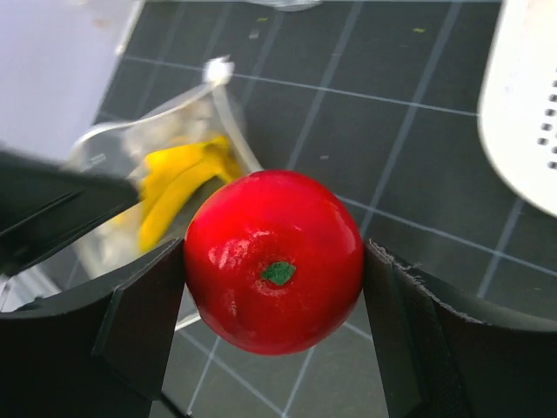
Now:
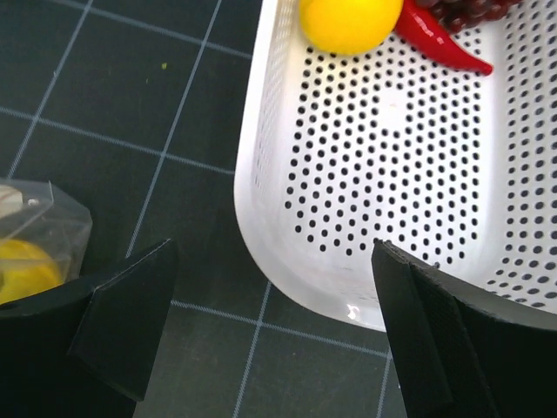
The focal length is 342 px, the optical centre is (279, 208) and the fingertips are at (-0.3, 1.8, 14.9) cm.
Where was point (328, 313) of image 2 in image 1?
out of view
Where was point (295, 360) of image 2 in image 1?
[537, 296]
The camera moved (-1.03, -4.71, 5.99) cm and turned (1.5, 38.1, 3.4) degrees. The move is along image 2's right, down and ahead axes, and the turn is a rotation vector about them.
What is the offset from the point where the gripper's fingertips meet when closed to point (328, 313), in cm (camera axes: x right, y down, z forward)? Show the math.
Same point in image 1: out of view, so can't triangulate
Depth by eye ≈ 17.8 cm
Right of the camera = (x - centre x) * depth / focal length = (328 - 279) * 17.8 / 342 = 2.6 cm
Down from the camera = (y - centre y) * depth / focal length = (313 - 208) * 17.8 / 342 = 5.5 cm
From the fingertips = (right, down, depth) - fingertips = (2.6, 5.5, 17.8) - (-0.3, 1.8, 14.9) = (2.9, 3.7, 2.9) cm
Would closing now pinch that exact spot? no
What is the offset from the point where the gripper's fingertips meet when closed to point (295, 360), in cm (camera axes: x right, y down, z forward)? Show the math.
Same point in image 1: (537, 296)
Lens distortion: small
Without the rotation = (537, 296) rotated by (-1.5, -38.1, -3.4) degrees = (277, 280)
Shift in y = 280 - 360 = -80 px
Pixels from centre = 280 - 208 = 72 px
Depth = (focal length * move down - pixels from centre * move ahead) / shift = (342 * (-4.71) - 72 * 5.99) / (-80) = (-1610.82 - 431.28) / (-80) = -2042.1 / (-80) = 25.5 cm
Right of the camera = (x - centre x) * depth / focal length = (295 - 279) * 25.5 / 342 = 1.2 cm
Down from the camera = (y - centre y) * depth / focal length = (360 - 208) * 25.5 / 342 = 11.3 cm
From the fingertips = (right, down, depth) - fingertips = (1.2, 11.3, 25.5) - (-0.3, 1.8, 14.9) = (1.5, 9.5, 10.6) cm
Would closing now pinch that exact spot? no
